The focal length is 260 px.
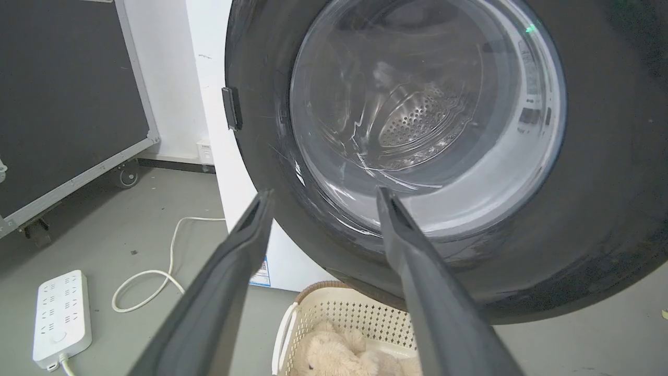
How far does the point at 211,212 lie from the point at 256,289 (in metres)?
0.406

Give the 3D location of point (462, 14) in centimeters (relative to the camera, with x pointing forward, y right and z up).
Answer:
(31.5, 16.6, 21.3)

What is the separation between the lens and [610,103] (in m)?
0.271

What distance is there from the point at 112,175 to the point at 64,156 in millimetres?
261

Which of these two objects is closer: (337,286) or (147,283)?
(337,286)

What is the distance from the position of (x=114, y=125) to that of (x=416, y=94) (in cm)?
105.3

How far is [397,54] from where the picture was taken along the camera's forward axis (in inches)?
14.39

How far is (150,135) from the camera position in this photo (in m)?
1.071

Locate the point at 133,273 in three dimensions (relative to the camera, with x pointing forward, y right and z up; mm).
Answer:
(687, -544, -251)

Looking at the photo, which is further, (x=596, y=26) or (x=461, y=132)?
(x=461, y=132)

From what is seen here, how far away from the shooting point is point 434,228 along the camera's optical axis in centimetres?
45.9

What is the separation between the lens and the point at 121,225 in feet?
2.810

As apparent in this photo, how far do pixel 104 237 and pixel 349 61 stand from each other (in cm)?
94.2

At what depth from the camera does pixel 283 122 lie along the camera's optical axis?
394 mm

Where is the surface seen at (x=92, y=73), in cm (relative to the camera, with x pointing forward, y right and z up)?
(79.9, -77.9, 35.5)

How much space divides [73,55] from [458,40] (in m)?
1.054

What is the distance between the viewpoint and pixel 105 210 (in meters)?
0.926

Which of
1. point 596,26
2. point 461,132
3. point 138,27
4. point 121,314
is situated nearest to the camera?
point 596,26

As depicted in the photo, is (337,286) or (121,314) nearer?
(337,286)

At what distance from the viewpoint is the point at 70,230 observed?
826 mm

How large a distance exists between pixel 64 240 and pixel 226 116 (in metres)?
0.865

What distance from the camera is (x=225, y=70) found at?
34.8cm

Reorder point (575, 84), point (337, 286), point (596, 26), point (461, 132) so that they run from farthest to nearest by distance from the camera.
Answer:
point (337, 286) > point (461, 132) > point (575, 84) > point (596, 26)
